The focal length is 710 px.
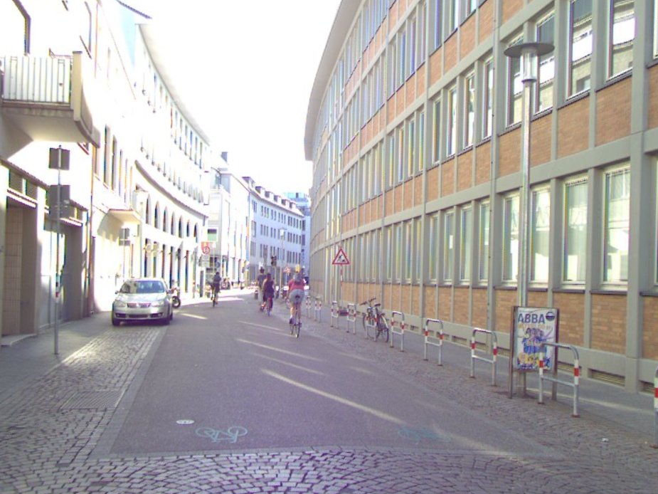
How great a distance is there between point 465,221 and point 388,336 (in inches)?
137

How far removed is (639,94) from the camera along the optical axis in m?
11.0

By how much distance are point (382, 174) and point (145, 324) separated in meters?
11.0

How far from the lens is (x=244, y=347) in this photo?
14.2 metres

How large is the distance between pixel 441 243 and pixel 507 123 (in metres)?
4.54

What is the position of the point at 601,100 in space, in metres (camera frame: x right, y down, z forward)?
(4.50, -2.33, 12.31)

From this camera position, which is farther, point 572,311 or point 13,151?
point 13,151

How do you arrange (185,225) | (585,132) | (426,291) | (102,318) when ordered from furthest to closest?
(185,225) > (102,318) > (426,291) > (585,132)

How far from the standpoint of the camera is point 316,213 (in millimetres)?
53718

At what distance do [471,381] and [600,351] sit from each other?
223cm

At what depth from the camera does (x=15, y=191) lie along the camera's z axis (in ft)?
47.0

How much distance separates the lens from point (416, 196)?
22124 millimetres

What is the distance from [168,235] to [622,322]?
48.2 meters

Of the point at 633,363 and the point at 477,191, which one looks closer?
the point at 633,363

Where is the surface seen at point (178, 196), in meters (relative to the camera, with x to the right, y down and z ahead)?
(-13.16, -4.25, 60.57)

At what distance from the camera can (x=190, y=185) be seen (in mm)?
67742

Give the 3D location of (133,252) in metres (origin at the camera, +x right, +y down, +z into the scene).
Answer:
(-11.06, 0.29, 39.03)

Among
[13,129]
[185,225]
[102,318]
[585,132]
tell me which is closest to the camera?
[585,132]

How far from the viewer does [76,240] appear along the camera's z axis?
22.7m

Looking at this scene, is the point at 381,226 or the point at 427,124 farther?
the point at 381,226

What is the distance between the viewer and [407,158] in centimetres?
2338

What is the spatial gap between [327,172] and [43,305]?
26.7 meters

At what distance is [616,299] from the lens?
11.5 metres
